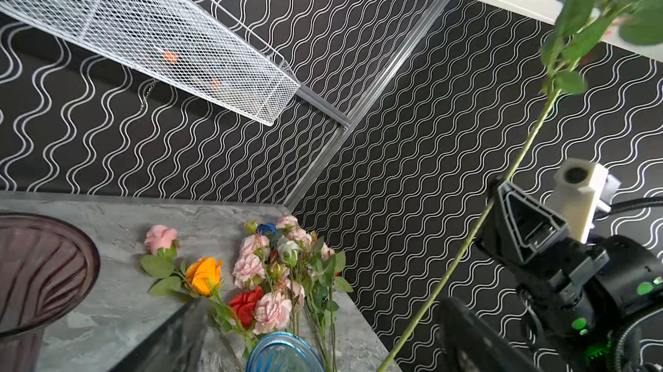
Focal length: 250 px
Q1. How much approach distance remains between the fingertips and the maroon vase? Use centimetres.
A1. 9 cm

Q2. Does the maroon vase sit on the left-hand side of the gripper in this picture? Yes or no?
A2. Yes

